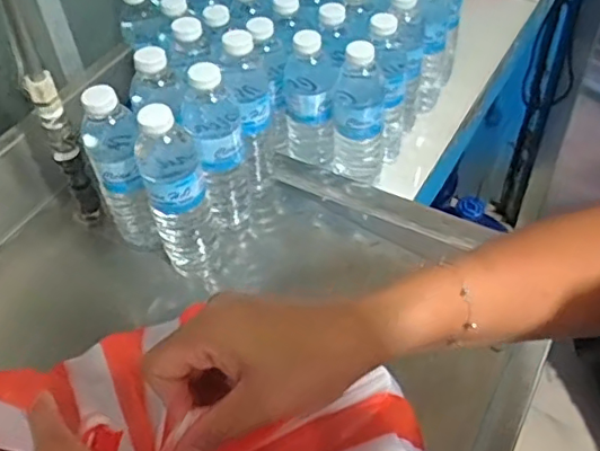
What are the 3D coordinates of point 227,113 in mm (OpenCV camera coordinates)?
(-77, -119, 675)

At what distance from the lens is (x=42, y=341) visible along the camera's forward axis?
777 millimetres

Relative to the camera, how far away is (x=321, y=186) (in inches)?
31.52

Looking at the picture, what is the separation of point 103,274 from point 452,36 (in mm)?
586

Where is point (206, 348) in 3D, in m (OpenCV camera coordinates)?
(-0.045, 0.060, 0.307)

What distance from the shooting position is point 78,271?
82.5cm

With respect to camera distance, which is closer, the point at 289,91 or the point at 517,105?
the point at 289,91

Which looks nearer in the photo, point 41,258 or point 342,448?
point 342,448

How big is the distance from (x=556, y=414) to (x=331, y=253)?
1.146m

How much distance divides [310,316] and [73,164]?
47.4cm

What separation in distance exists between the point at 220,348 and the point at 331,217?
466 mm

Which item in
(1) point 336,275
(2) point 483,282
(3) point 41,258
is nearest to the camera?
(2) point 483,282

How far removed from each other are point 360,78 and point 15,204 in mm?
449

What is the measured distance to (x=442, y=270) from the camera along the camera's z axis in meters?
0.352

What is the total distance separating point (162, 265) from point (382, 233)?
25.8 centimetres

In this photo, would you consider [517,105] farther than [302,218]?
Yes

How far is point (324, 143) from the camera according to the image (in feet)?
2.656

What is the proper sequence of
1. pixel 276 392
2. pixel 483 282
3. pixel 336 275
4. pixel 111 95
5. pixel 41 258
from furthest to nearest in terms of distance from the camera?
pixel 41 258 > pixel 336 275 > pixel 111 95 > pixel 483 282 > pixel 276 392

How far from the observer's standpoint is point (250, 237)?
75.4 cm

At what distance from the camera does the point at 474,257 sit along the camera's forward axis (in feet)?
1.171

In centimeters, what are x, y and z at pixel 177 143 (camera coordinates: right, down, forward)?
(-11.7, -7.8, 60.6)

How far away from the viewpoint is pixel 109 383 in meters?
0.398

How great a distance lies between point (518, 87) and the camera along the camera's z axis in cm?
154.5
